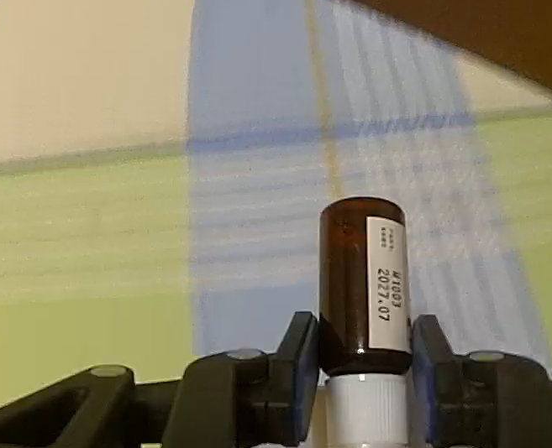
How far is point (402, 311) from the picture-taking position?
14.7cm

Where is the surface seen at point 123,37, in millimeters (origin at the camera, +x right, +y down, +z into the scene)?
(-92, -107, 350)

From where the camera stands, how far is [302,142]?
30.4 centimetres

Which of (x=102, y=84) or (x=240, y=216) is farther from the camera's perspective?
(x=102, y=84)

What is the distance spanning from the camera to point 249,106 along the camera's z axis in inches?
12.50

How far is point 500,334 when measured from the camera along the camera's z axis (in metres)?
0.247

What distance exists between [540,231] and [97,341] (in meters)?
0.204

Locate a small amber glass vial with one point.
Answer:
(365,286)

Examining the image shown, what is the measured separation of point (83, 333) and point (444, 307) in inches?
6.09

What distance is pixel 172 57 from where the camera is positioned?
33.8cm

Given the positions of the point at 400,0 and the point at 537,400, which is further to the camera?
the point at 400,0

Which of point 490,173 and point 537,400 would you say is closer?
point 537,400

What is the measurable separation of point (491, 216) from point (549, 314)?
5.4cm

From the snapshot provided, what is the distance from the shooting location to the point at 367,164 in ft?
0.970

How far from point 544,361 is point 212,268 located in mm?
147

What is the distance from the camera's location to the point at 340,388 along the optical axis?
141 mm

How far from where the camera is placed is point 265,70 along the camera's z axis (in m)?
0.329

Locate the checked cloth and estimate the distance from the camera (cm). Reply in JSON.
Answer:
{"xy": [65, 112], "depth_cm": 32.4}

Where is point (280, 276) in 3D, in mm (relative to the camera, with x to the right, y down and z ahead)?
(2, 23, 270)
